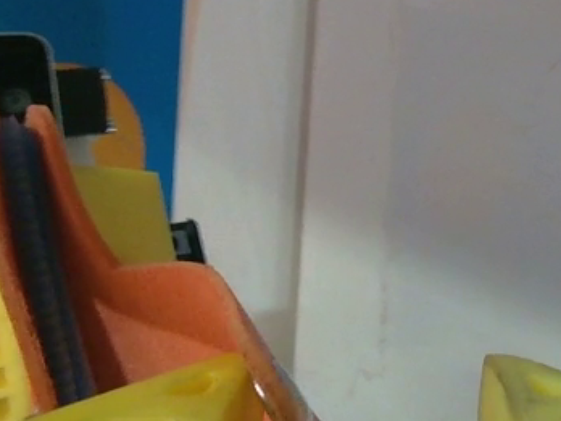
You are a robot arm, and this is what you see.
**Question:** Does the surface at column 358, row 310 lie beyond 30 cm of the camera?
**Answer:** Yes.

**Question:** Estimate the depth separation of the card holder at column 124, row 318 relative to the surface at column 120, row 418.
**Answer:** 2.6 cm.

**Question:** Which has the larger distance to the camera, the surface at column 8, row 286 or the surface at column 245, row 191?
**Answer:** The surface at column 245, row 191.

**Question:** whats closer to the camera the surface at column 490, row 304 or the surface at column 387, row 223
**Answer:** The surface at column 490, row 304.

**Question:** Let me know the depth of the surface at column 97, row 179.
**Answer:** 13.2 cm.

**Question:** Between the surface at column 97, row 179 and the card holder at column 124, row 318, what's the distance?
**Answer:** 3.9 cm.

